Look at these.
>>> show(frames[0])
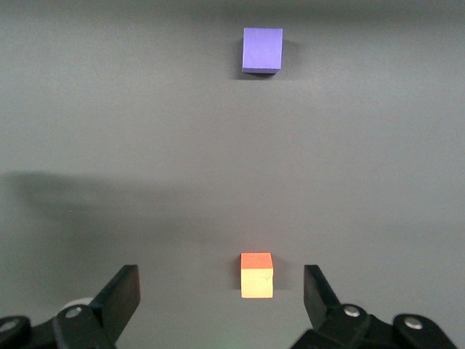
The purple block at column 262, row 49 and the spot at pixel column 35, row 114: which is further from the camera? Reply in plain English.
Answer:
The spot at pixel column 35, row 114 is the farther one.
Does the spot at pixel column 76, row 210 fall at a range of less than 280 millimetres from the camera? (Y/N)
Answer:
N.
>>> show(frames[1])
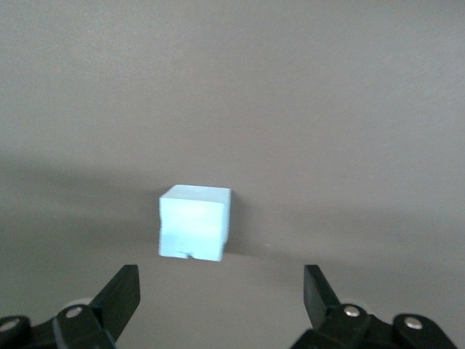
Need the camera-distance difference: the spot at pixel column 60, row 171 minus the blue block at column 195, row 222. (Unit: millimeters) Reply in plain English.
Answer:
My estimate is 56 millimetres.
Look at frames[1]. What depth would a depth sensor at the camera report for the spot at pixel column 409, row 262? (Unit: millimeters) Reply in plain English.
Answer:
330 millimetres from the camera.
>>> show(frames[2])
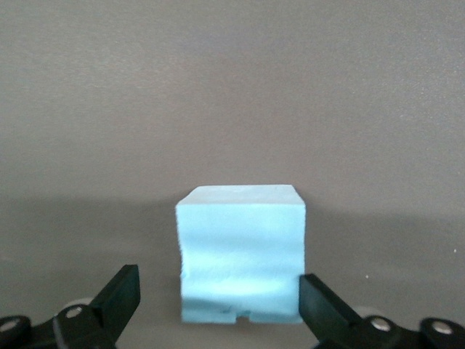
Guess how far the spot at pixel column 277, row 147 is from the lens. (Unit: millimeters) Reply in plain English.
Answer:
Maybe 186 millimetres.
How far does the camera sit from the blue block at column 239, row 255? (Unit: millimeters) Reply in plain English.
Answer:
The blue block at column 239, row 255 sits about 135 millimetres away.
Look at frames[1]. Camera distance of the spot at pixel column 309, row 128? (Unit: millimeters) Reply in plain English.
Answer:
The spot at pixel column 309, row 128 sits about 306 millimetres away.
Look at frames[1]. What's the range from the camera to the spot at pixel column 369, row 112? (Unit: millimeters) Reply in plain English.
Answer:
It's 300 millimetres away.
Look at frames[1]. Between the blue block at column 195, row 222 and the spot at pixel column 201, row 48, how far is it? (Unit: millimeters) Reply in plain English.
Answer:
~180 millimetres
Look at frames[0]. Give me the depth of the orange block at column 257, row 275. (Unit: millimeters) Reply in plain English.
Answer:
About 531 millimetres from the camera.
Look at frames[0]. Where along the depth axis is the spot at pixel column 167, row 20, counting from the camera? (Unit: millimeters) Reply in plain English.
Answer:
It's about 492 millimetres away.
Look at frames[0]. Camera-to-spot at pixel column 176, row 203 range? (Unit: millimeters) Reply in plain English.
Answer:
About 566 millimetres.
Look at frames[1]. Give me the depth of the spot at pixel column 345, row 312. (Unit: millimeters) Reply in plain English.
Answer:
105 millimetres, roughly.
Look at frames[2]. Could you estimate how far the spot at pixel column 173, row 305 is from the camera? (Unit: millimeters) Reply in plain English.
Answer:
About 200 millimetres from the camera.
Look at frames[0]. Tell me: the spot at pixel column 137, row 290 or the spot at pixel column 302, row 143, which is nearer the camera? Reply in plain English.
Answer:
Pretty sure it's the spot at pixel column 137, row 290.
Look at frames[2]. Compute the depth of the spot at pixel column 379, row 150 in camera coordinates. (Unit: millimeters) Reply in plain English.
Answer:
It's 184 millimetres away.
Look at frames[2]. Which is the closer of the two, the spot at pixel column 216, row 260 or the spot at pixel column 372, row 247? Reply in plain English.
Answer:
I'd say the spot at pixel column 216, row 260.
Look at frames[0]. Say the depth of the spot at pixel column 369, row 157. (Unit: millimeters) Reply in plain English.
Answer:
Close to 534 millimetres.
